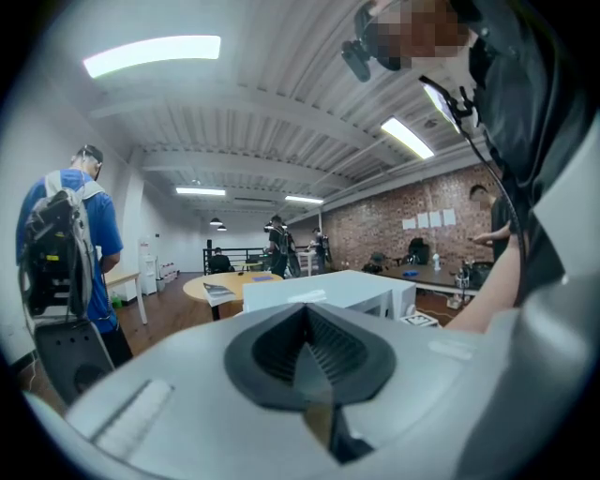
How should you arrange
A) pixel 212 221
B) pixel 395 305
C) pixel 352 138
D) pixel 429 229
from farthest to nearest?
pixel 212 221, pixel 429 229, pixel 352 138, pixel 395 305

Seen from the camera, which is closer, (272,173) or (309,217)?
(272,173)

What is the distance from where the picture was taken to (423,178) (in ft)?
7.312

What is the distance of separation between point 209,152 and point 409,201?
14.162 ft

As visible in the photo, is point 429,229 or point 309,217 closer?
point 429,229

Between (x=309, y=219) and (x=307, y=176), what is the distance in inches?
93.50

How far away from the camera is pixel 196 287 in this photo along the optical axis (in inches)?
43.78

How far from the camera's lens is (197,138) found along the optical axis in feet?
6.071

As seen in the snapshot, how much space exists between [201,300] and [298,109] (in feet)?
7.542

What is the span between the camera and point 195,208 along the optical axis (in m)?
4.331

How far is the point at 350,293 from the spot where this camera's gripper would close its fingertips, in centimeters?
26.6

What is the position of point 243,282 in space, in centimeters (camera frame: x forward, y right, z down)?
(130.7, -55.6, 48.3)

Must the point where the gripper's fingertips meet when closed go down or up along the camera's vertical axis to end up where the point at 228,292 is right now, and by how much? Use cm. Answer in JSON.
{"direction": "down", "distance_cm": 39.2}

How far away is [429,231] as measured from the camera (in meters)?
2.191

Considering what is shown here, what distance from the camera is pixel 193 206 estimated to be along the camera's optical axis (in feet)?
14.090

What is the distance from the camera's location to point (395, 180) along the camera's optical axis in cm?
282.7

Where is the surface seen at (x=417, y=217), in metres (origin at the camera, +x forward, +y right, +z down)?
(2.428, 2.479, -0.342)

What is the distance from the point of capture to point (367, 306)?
11.27 inches

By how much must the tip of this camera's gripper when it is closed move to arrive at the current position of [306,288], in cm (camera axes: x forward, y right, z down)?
(28.7, 1.2, 10.5)

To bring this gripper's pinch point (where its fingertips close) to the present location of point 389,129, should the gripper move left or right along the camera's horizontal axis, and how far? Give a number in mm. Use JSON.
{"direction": "right", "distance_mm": 1002}

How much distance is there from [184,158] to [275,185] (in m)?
2.603

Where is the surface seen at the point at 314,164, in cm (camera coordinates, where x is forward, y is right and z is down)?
(311.2, 36.3, -165.0)

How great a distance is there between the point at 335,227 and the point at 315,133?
3.272m

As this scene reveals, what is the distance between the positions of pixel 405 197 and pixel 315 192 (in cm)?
289.5

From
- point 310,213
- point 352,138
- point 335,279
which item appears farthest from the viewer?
point 310,213

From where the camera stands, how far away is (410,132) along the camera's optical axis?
115.5cm

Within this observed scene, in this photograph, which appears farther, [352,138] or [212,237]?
[212,237]
